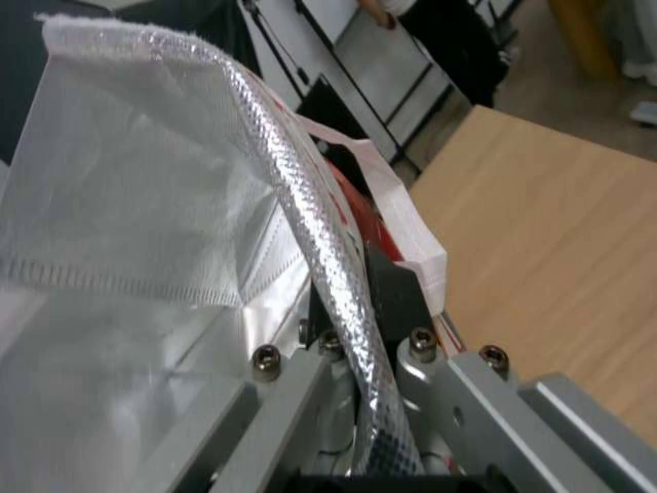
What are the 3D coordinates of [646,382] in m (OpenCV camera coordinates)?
(0.259, 0.081, 0.267)

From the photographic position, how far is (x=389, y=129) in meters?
2.591

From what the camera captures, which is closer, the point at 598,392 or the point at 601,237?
the point at 598,392

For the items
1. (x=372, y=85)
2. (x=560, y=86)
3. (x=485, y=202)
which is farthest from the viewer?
(x=372, y=85)

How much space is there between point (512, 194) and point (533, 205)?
47 millimetres

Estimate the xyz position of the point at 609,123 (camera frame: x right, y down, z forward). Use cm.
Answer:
(118.7, -39.8, 137.6)

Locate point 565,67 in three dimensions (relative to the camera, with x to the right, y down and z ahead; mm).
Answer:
(1308, -750, 1796)

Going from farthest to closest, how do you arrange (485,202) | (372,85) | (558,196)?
(372,85) → (485,202) → (558,196)

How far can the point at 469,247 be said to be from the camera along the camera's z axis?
525mm

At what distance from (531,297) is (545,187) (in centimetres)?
14.2

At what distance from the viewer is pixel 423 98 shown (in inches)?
100.06

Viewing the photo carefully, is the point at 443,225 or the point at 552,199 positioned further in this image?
the point at 443,225

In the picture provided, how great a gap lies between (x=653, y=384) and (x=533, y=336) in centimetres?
10.6

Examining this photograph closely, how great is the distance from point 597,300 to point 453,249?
0.237 m

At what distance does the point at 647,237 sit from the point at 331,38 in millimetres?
2193

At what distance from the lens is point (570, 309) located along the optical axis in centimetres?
34.5

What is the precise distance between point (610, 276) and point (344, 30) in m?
2.244

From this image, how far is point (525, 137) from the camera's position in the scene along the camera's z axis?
1.804 ft

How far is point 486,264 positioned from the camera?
475mm

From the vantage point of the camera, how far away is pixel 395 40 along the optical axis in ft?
7.940

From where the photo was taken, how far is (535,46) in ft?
7.052

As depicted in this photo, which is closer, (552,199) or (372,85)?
(552,199)

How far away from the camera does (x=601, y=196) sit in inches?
14.98
